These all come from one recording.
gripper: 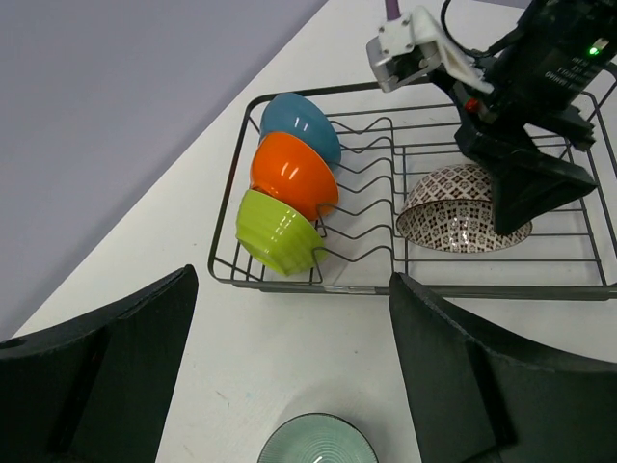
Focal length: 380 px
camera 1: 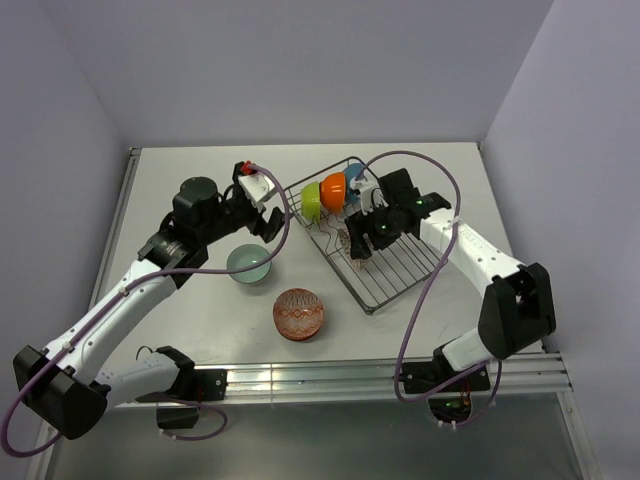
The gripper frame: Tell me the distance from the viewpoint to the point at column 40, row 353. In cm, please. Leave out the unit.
6.6
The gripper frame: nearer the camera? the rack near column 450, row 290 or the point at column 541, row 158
point at column 541, row 158
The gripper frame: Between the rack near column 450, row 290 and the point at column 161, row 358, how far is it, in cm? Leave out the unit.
34.3
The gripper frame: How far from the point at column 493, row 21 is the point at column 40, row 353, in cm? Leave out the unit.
72.9
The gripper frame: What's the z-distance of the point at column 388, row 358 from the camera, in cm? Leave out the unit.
40.3
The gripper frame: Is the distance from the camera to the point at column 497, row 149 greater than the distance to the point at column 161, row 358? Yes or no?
yes
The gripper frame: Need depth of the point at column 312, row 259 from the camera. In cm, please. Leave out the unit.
39.4
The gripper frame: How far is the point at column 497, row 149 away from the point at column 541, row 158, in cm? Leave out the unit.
3.3
